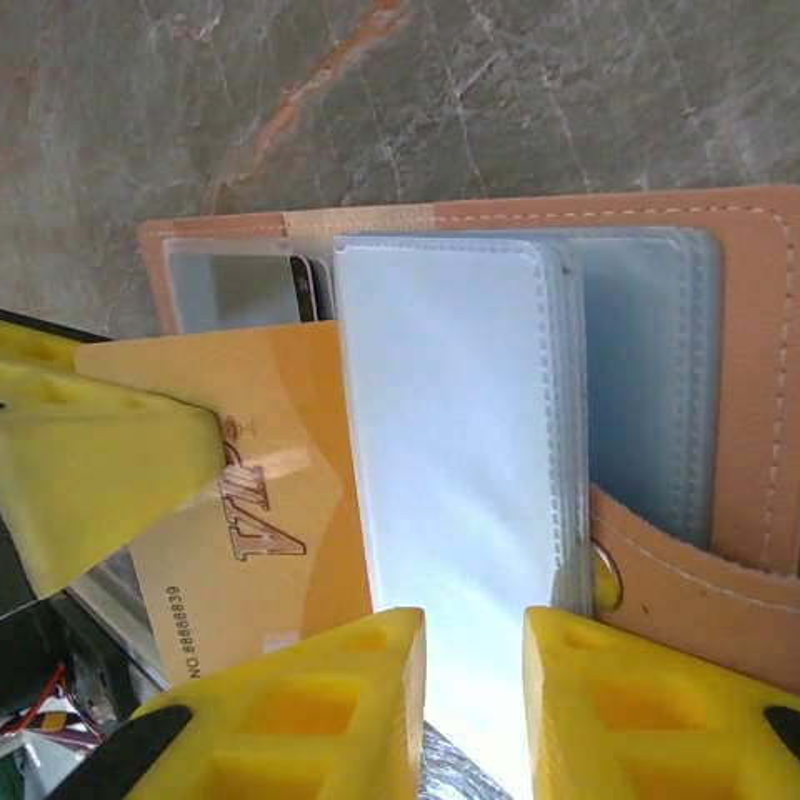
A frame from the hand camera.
To hold on to the part of the open card holder located at (767, 334) with a single half-width crop, which side should I cut away, left or right? Format: JSON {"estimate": "left"}
From the wrist camera's view, if the gripper slides left, is it moving away from or toward the gold card located at (252, 502)? Format: JSON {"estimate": "toward"}
For the quickest grab of the gold card located at (252, 502), should the gripper parked at the left or right edge of the picture be used? Format: JSON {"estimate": "left"}
